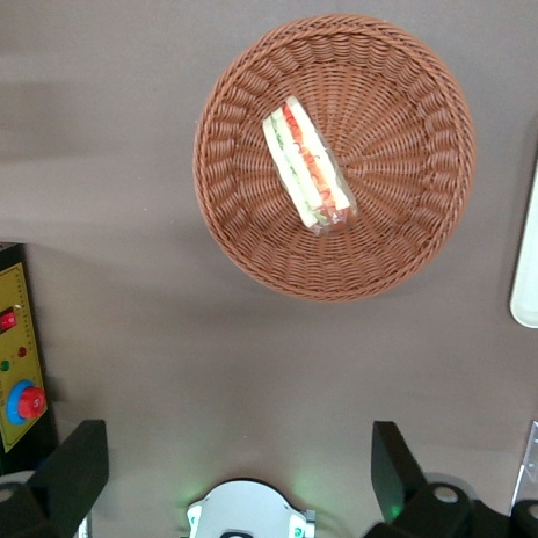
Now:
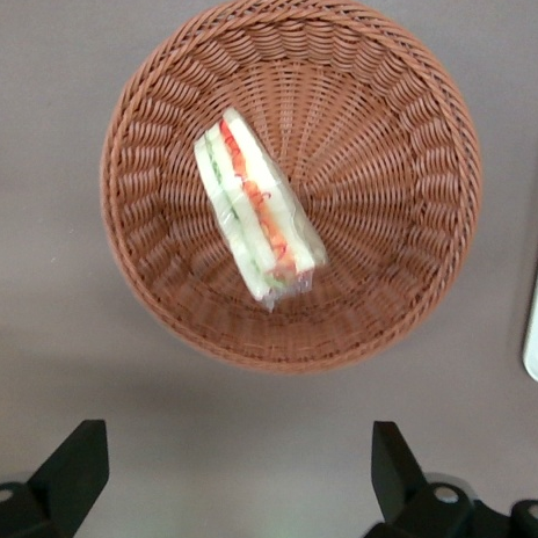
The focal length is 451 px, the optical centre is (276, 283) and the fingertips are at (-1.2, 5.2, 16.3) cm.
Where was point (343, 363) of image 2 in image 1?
[365, 294]
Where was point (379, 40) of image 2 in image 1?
[403, 49]
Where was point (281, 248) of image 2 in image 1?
[326, 193]
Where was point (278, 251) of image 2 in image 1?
[324, 194]
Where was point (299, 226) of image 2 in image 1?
[339, 182]
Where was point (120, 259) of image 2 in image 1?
[202, 204]
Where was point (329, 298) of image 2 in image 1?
[357, 247]
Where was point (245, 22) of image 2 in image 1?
[307, 34]
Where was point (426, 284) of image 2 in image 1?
[431, 235]
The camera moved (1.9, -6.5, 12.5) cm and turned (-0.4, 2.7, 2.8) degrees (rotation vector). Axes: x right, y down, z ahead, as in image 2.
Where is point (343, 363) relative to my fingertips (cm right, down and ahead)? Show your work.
In image 1: (365, 294)
Lens distortion: small
With the camera's turn undone = (365, 294) rotated by (0.4, -2.7, -2.8) degrees = (343, 287)
Shift in y = 287 - 363 = -76 px
Pixels from centre = 287 - 283 = 4 px
Depth = (focal length * move down - pixels from centre * move ahead) / shift = (451 * (-6.5) - 4 * 12.5) / (-76) = (-2931.5 - 50) / (-76) = -2981.5 / (-76) = 39.2 cm
Right of the camera = (x - centre x) * depth / focal length = (343 - 276) * 39.2 / 451 = 5.8 cm
Down from the camera = (y - centre y) * depth / focal length = (363 - 283) * 39.2 / 451 = 7.0 cm
From the fingertips = (right, down, depth) - fingertips = (5.8, 7.0, 39.2) - (-1.2, 5.2, 16.3) = (7.0, 1.8, 22.9) cm
Would closing now pinch that exact spot? no
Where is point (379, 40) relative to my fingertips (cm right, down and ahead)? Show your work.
In image 1: (403, 49)
Lens distortion: small
With the camera's turn undone = (403, 49) rotated by (0.4, -2.7, -2.8) degrees = (369, 42)
Shift in x = 369 - 379 = -10 px
Pixels from centre = 369 - 276 = 93 px
Depth = (focal length * move right - pixels from centre * move ahead) / shift = (451 * 1.9 - 93 * 12.5) / (-10) = (856.9 - 1162.5) / (-10) = -305.6 / (-10) = 30.6 cm
Right of the camera: about 7.1 cm
Down from the camera: about -16.7 cm
From the fingertips = (right, down, depth) - fingertips = (7.1, -16.7, 30.6) - (-1.2, 5.2, 16.3) = (8.3, -21.9, 14.3) cm
Would closing now pinch that exact spot? no
